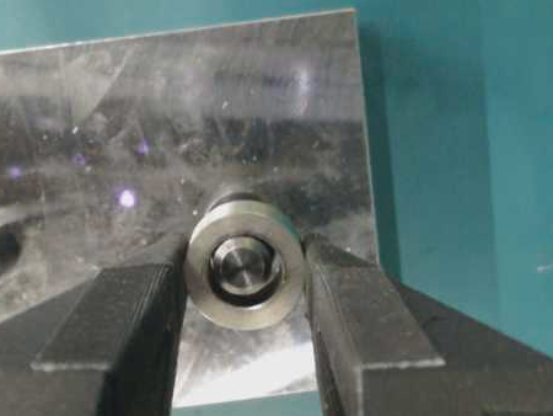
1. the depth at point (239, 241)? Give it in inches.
6.0 in
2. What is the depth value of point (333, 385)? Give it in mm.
122 mm
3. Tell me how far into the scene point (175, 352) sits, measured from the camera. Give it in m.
0.142 m
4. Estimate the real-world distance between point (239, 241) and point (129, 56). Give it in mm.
71 mm
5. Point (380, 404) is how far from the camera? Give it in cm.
8.8 cm
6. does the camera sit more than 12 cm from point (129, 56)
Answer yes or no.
yes
